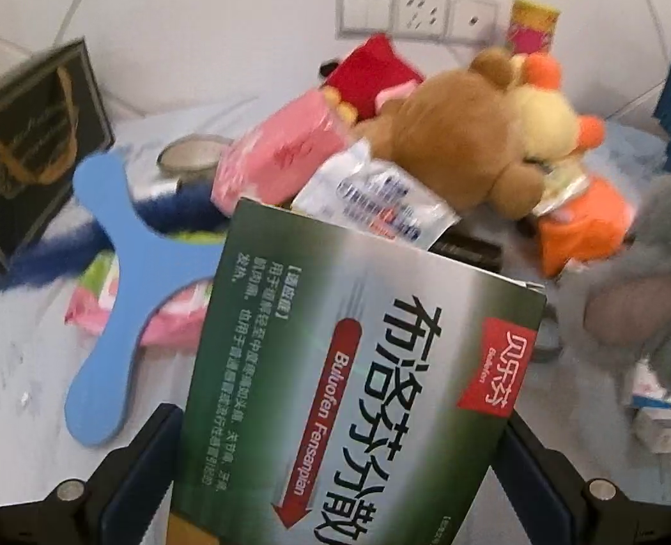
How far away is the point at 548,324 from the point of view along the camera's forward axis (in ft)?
0.944

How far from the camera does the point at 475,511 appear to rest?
0.696 feet

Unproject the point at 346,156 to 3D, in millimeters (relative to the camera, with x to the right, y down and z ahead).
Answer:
(8, -87, 286)

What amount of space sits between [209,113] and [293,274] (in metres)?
0.539

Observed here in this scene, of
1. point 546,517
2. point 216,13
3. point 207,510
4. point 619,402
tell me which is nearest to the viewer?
point 546,517

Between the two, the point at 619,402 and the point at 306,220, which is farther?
the point at 619,402

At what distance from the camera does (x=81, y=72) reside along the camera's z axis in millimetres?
385

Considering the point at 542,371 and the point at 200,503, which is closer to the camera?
the point at 200,503

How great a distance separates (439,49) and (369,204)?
1.352 feet

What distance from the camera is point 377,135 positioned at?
1.075 ft

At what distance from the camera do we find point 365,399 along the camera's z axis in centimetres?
9.1

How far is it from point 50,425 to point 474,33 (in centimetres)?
72.6

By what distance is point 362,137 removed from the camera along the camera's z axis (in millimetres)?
334

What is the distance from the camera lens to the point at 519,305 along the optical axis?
0.305ft

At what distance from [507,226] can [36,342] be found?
1.583 feet

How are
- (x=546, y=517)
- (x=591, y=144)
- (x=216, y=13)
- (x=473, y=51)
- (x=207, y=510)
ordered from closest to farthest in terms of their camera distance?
1. (x=546, y=517)
2. (x=207, y=510)
3. (x=591, y=144)
4. (x=216, y=13)
5. (x=473, y=51)

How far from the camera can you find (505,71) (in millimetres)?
273

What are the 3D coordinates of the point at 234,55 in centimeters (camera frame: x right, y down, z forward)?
(-15.3, -33.5, 52.2)

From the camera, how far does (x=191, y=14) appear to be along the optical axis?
18.12 inches

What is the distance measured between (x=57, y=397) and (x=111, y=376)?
74mm

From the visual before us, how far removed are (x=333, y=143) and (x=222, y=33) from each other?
14.80 inches

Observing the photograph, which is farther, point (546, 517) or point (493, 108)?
point (493, 108)

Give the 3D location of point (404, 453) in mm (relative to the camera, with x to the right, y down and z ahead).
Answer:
(18, 46, 91)
